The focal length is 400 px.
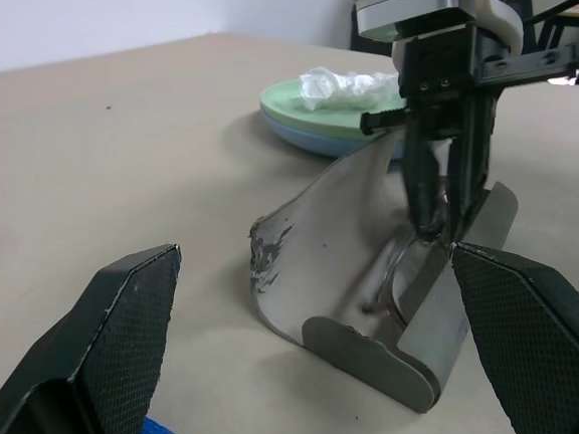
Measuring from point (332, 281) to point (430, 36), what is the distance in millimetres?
127

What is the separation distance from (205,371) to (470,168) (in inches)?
6.14

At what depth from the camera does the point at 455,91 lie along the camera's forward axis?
19.3cm

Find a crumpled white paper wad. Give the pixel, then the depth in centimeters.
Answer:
[347,83], 37.4 centimeters

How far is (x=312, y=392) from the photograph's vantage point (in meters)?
0.153

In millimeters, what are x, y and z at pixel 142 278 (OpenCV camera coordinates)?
(-29, 12, 77)

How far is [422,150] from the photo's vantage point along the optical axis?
0.202 meters

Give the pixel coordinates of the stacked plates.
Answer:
[308, 117]

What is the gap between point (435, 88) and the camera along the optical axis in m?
0.196

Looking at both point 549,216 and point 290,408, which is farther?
point 549,216

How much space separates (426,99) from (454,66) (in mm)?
20

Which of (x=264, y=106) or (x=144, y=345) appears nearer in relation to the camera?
(x=144, y=345)

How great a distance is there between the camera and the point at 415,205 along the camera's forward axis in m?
0.207

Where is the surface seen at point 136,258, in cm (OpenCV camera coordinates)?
(-3.2, 0.9, 8.3)

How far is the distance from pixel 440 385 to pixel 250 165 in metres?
0.219

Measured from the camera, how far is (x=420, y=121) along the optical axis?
201 millimetres

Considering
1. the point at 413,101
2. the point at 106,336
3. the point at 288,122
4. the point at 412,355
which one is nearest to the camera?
the point at 106,336

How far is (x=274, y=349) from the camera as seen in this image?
0.170m

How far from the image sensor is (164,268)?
90 mm
